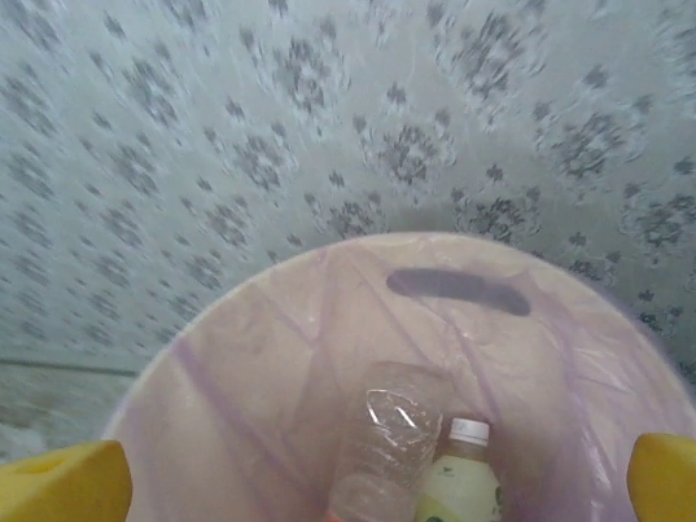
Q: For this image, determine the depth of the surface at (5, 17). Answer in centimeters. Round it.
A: 35 cm
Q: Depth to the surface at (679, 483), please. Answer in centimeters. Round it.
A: 8 cm
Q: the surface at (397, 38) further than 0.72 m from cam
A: no
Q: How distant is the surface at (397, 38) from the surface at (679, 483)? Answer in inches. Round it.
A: 11 in
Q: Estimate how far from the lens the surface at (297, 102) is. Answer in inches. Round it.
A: 13 in
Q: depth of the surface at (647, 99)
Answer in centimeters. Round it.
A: 28 cm
